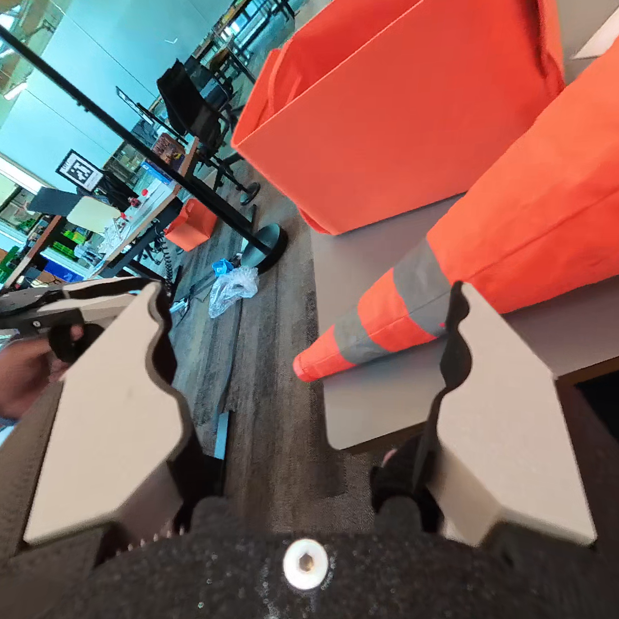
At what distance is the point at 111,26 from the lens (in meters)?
3.408

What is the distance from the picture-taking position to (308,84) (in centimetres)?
65.5

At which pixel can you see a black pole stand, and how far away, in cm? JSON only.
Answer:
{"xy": [264, 246], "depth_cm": 235.7}

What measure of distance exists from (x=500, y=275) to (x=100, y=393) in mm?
347

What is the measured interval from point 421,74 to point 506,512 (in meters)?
0.484

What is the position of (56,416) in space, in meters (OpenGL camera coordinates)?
(-0.053, -0.022, -0.076)

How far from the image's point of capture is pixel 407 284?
408 mm

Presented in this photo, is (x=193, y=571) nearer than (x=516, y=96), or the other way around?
(x=193, y=571)

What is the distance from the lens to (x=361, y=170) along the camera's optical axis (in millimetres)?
566

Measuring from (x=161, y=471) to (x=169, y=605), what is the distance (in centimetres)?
2.4

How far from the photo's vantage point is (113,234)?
2668mm

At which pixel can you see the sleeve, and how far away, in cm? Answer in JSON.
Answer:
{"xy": [376, 326], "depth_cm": 44.7}

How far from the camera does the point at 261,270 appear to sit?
2.343m

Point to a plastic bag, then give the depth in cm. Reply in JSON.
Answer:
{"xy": [231, 289], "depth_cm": 231.0}

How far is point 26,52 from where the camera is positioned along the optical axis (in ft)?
5.204

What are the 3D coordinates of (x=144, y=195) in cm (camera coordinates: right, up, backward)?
(-128.7, 89.0, -285.7)

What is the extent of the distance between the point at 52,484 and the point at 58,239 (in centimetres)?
351.3

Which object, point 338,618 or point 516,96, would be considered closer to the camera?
point 338,618

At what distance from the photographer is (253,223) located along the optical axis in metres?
2.898
